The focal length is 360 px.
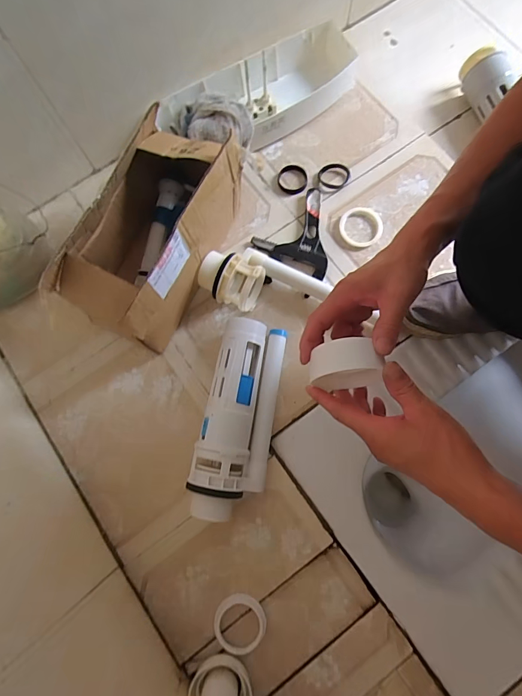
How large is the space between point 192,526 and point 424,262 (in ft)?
1.533

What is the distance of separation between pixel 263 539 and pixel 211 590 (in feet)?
0.331

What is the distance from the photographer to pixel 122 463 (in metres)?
0.549

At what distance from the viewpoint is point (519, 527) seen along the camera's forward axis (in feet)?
0.878

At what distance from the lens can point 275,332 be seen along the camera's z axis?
571 mm

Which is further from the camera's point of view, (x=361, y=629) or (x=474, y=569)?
(x=474, y=569)

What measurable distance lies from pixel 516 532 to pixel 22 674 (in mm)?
423

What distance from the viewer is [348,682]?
1.587 feet

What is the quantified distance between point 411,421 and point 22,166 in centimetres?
64.9

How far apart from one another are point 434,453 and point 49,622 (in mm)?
415

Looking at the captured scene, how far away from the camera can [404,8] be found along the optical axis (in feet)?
2.572

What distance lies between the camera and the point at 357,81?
69.9cm

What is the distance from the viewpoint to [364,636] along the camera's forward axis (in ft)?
1.631

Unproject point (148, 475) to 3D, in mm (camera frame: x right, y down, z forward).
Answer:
(-170, 193, 544)

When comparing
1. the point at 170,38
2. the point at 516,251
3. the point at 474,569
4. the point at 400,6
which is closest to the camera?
the point at 516,251

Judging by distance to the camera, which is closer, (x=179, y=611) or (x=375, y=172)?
(x=179, y=611)

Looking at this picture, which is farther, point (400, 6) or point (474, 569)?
point (400, 6)

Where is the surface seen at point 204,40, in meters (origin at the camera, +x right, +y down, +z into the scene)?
(-0.105, -0.571, 0.669)

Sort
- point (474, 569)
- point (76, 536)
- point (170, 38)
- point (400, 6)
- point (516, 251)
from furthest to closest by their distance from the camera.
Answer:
1. point (400, 6)
2. point (170, 38)
3. point (474, 569)
4. point (76, 536)
5. point (516, 251)

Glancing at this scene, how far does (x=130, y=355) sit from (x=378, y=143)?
59.4cm

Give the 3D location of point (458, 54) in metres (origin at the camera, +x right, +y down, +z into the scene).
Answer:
(0.407, -0.603, 0.742)

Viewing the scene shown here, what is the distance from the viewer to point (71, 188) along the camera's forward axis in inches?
25.48

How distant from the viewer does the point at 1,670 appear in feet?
0.977
